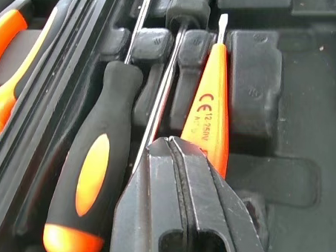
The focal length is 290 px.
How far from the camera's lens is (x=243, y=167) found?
117mm

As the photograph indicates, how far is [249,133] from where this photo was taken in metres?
0.112

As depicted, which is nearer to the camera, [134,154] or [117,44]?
[134,154]

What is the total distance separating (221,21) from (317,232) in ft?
0.314

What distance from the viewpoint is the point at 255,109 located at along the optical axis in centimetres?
11.1

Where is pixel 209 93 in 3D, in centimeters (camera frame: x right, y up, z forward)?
(1.6, 1.2, 11.6)

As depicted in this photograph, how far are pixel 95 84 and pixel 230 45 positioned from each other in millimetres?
63

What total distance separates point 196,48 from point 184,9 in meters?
0.025

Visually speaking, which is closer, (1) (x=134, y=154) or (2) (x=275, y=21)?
(1) (x=134, y=154)

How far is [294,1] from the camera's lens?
5.85 inches

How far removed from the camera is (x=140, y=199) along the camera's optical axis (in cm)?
6.5

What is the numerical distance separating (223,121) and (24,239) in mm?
84

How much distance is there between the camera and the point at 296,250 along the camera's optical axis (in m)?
0.100

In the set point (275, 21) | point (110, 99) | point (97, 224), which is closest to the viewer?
point (97, 224)

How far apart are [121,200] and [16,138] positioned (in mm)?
72

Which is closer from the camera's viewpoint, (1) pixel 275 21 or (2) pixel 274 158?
(2) pixel 274 158

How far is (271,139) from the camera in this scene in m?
0.113

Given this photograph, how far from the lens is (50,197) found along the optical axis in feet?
0.359

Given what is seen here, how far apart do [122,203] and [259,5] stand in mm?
126

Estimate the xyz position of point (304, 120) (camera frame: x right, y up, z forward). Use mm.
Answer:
(56, 2, 125)

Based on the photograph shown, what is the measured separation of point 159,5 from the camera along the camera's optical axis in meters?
0.166

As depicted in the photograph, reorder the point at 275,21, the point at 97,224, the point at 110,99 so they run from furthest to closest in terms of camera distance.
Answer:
the point at 275,21
the point at 110,99
the point at 97,224

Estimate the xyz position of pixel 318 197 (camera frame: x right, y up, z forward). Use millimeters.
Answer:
(54, -26, 108)
